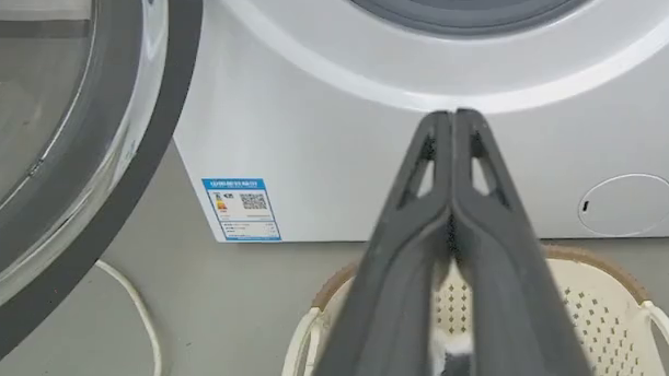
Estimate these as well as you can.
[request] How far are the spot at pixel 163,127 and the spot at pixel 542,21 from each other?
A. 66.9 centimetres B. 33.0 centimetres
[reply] B. 33.0 centimetres
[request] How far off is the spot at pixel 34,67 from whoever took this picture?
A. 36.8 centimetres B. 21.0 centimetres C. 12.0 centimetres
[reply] A. 36.8 centimetres
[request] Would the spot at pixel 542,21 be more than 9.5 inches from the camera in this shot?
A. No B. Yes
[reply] B. Yes
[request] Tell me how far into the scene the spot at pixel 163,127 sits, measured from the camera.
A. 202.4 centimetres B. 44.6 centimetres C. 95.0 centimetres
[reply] B. 44.6 centimetres
